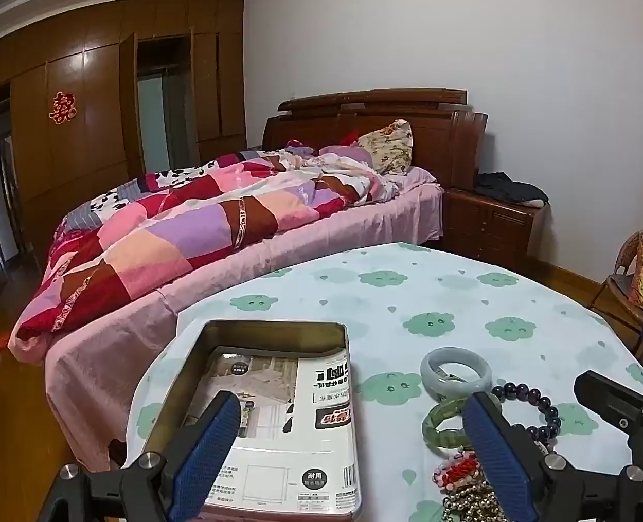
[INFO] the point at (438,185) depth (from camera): 1685 mm
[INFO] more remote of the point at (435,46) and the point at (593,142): the point at (435,46)
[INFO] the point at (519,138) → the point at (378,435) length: 1921 mm
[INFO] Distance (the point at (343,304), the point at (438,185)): 1502 mm
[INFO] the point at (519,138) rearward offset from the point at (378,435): 1285 mm
